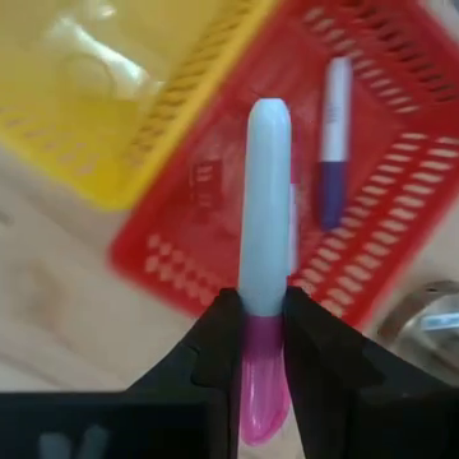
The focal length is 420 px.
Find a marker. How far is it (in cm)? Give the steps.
Position in the image: (339, 70)
Opposite edges: (330, 229), (339, 58)
Size in pixels = √((339 - 330)² + (229 - 58)²) = 171 px
True size ≈ 8.6 cm
Depth = focal length × true size / size in pixels = 420 × 8.6 / 171 = 21.1 cm
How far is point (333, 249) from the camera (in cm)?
22.0
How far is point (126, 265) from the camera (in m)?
0.156
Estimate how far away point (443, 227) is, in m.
0.254
